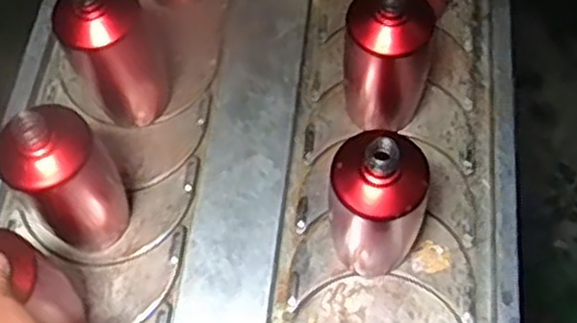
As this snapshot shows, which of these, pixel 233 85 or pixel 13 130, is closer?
pixel 13 130

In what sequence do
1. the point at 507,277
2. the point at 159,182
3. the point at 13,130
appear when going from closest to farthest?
the point at 13,130, the point at 507,277, the point at 159,182

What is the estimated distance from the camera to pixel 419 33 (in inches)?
26.39

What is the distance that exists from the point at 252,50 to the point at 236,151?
0.126 m

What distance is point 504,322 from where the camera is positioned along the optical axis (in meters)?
0.713

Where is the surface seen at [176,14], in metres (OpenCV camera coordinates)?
(-0.130, -0.171, 0.879)

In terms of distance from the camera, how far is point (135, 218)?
2.596 ft

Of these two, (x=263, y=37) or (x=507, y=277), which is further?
(x=263, y=37)

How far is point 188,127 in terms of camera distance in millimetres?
822

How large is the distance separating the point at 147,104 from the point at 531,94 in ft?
3.444

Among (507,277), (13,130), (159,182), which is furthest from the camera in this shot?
(159,182)

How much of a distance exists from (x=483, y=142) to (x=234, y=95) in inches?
10.65

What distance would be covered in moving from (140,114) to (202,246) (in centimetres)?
16.6

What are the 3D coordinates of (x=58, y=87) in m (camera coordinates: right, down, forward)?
(-0.252, -0.083, 0.844)

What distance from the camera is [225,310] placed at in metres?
0.728

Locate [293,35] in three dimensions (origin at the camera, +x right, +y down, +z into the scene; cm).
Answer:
(0.6, -14.4, 86.0)

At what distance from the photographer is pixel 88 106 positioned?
2.744 feet

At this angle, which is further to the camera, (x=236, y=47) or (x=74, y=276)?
(x=236, y=47)

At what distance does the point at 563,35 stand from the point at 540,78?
4.27 inches

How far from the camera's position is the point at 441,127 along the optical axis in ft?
2.647

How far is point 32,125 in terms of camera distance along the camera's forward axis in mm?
609

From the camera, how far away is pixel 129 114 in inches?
31.46

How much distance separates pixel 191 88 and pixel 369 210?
0.324m
